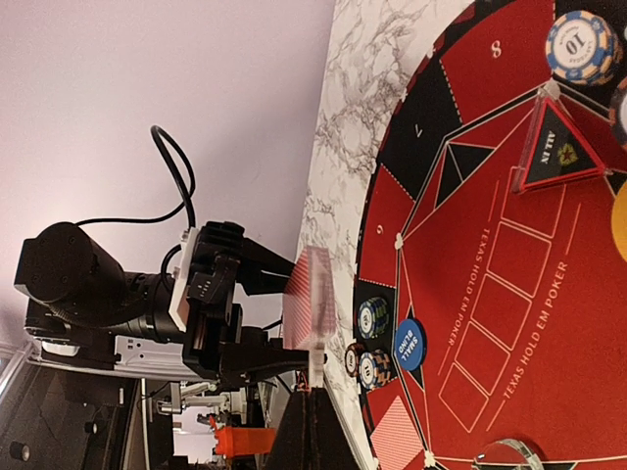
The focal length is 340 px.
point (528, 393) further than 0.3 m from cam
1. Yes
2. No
2.
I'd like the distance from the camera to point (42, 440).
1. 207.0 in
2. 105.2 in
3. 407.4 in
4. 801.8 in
2.
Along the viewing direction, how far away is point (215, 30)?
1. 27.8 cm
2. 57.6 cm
2.
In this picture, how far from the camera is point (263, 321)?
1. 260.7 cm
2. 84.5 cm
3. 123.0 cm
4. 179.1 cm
2.
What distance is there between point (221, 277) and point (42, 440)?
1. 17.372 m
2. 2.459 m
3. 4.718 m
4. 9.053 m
3.
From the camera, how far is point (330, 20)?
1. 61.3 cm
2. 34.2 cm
1.
